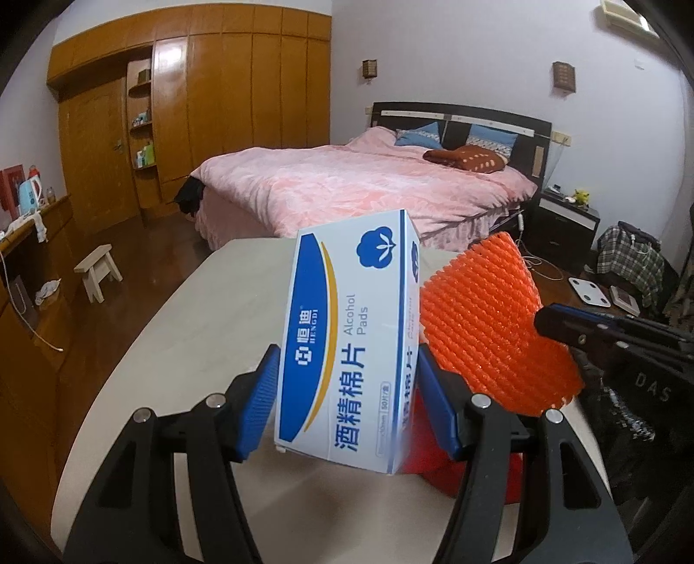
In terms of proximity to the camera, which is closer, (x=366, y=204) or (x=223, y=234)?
(x=366, y=204)

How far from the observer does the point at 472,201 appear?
1.00 metres

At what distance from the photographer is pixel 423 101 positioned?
2171 millimetres

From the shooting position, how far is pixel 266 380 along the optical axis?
0.09 meters

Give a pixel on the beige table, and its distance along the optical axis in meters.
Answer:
[207,312], 0.335 meters

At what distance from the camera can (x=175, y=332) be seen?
0.30 meters

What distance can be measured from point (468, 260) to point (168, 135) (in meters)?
3.10

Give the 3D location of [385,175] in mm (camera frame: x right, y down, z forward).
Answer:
(147, -442, 1004)

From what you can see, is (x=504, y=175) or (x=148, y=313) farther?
(x=504, y=175)

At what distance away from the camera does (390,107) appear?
8.048 ft

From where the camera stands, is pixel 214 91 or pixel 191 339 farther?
pixel 214 91

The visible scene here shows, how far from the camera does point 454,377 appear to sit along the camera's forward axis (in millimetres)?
89

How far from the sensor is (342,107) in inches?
118.09

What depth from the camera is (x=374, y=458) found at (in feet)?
0.26

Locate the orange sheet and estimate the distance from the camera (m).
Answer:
(486, 330), 0.161 m

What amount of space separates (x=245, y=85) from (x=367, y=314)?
3.39 metres

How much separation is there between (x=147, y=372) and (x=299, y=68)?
3718 millimetres

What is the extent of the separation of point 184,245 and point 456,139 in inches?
95.60

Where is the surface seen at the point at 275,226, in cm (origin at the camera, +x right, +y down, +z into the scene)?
(-18.8, -15.1, 65.5)
